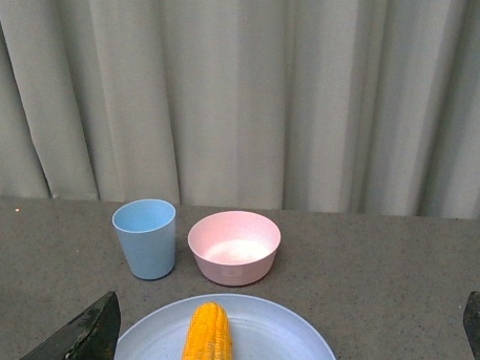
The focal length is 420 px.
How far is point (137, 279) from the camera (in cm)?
53.8
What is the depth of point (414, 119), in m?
0.599
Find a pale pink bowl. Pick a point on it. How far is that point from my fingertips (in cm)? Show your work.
Where the fingertips would meet: at (282, 302), depth ≈ 10.0 cm
Pale pink bowl: at (233, 245), depth ≈ 58.8 cm
Forward = object depth - fingertip depth = 58.8 - 10.0 = 48.8 cm
Right of the fingertips ≈ -3.0 cm
Down from the fingertips ≈ 2.9 cm
Distance = sqrt(forward^2 + right^2 + down^2) = sqrt(48.8^2 + (-3.0)^2 + 2.9^2) = 49.0 cm
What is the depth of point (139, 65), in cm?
57.2
